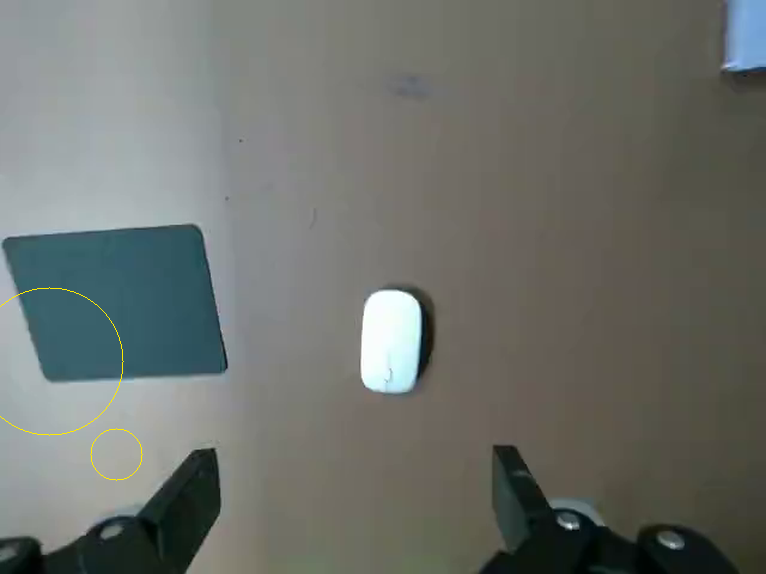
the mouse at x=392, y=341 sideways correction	Right by 1.5 cm
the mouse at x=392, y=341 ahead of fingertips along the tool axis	29.9 cm
